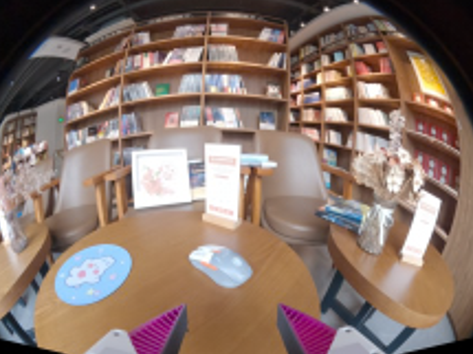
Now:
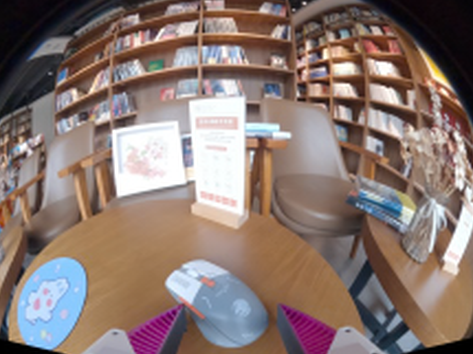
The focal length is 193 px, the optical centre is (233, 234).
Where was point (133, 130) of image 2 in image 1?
[149, 153]
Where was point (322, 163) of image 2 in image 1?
[305, 186]
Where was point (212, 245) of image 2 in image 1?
[217, 238]
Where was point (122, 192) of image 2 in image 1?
[138, 205]
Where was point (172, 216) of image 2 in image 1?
[189, 221]
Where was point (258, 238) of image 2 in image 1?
[247, 235]
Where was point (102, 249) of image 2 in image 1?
[139, 239]
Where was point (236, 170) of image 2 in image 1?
[234, 191]
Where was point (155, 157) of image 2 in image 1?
[166, 178]
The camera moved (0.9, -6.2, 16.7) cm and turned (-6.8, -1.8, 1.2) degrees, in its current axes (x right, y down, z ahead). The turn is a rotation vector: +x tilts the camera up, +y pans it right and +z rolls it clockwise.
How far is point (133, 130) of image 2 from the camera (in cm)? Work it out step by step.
Same point in image 1: (149, 153)
Lens distortion: too large to triangulate
Depth by eye ≈ 61.7 cm
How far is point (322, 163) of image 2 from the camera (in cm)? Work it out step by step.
Same point in image 1: (305, 186)
Lens distortion: too large to triangulate
Depth by eye ≈ 89.2 cm
